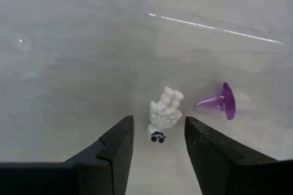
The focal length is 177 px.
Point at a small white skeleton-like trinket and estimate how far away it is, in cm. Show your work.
Location: (164, 112)
Opposite edges: (162, 142), (168, 87)
Span in pixels = √((168 − 162)² + (142 − 87)²) = 55 px
True span ≈ 3.1 cm
Depth = focal length × true span / span in pixels = 177 × 3.1 / 55 = 10.0 cm
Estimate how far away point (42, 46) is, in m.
0.088
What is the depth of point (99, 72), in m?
0.095
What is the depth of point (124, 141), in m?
0.074
